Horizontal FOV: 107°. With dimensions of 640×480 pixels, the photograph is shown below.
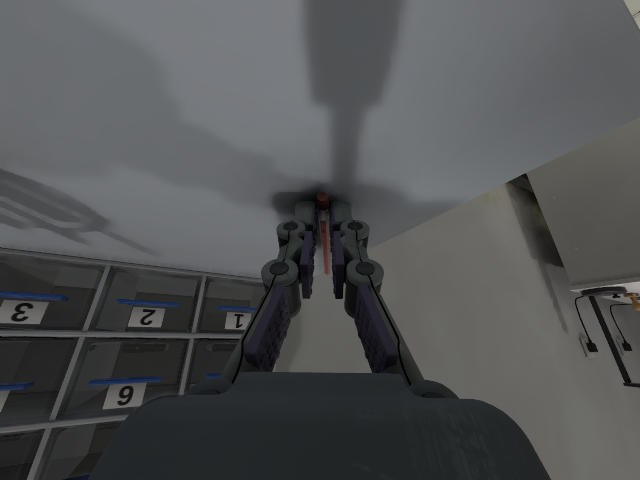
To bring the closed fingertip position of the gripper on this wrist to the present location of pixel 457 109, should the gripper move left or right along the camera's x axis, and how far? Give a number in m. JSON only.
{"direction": "right", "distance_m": 0.050}

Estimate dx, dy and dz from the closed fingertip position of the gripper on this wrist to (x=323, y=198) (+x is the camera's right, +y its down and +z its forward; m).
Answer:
(0.000, -0.019, -0.003)

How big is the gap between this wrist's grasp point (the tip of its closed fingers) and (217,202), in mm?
70

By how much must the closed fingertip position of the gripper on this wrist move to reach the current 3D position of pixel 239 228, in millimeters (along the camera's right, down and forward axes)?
(-65, -4, 46)

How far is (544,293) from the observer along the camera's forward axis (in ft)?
3.66

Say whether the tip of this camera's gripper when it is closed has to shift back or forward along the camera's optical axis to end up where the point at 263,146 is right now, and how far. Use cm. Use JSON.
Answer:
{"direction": "back", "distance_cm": 3.3}

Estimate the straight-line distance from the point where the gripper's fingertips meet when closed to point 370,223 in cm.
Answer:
5.1

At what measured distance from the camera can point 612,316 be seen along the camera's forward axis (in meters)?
1.36

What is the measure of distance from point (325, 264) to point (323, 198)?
122 mm

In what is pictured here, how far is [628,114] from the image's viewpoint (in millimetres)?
91

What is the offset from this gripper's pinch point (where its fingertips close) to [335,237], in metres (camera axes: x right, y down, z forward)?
(0.006, 0.004, -0.025)

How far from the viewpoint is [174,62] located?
7.5cm

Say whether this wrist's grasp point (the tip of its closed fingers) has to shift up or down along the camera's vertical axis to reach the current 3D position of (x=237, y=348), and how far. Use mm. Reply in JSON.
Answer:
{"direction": "down", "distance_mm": 40}

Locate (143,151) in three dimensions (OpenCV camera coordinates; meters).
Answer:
(-0.082, -0.041, 0.110)

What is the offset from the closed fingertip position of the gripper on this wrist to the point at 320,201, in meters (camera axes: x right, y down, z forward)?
(-0.002, -0.017, -0.003)

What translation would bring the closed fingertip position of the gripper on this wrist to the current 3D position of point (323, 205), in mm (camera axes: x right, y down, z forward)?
(0, -15, -1)

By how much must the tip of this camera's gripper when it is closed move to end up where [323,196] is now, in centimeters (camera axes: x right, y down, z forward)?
(0.0, -2.0, -0.3)

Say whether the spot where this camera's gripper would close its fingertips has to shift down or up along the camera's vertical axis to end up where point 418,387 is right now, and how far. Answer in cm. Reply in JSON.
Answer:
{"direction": "down", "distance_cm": 4.2}
